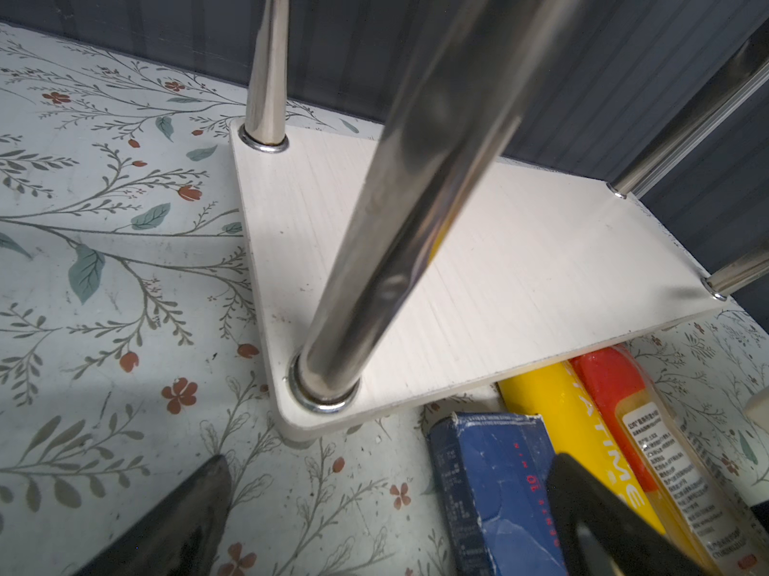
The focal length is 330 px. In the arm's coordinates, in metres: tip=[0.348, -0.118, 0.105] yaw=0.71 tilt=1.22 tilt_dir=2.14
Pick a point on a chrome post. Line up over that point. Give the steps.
Chrome post: pixel (377, 250)
Going straight down, the gripper lands at: (319, 527)
Gap right in the picture ≈ -0.021 m (measured in the arm's xy plane; from this camera angle, the point appears right of the landing spot)
Gap up in the picture ≈ 0.030 m
Picture right, in the arm's axes = (cos(yaw), sin(yaw)) = (cos(0.71), sin(0.71)) = (0.758, 0.652)
Picture up, in the arm's axes = (-sin(yaw), cos(yaw)) = (-0.652, 0.758)
Move = gap right × picture right + gap up × picture up = -0.021 × (0.758, 0.652) + 0.030 × (-0.652, 0.758) = (-0.035, 0.009) m
New position = tip + move = (0.348, -0.118) + (-0.035, 0.009) = (0.313, -0.109) m
Length of the move = √((-0.035)² + 0.009²) = 0.036 m
Lined up before the move (within 0.02 m)? 0.036 ≥ 0.02, so no
